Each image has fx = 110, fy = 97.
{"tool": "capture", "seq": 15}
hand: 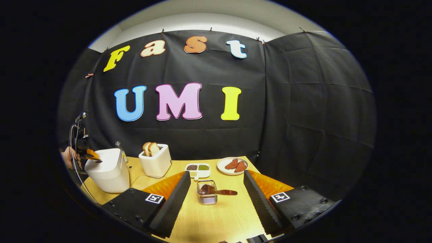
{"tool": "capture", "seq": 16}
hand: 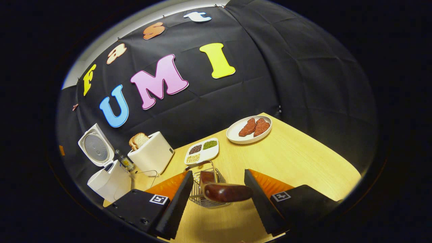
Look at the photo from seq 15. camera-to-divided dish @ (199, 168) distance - 24 in
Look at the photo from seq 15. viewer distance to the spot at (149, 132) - 29 in
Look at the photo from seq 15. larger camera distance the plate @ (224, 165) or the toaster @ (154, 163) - The plate
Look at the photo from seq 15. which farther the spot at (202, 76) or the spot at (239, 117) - The spot at (239, 117)
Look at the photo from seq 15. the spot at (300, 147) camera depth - 25 in
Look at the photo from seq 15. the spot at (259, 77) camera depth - 36 in
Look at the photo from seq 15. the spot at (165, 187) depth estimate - 3 in
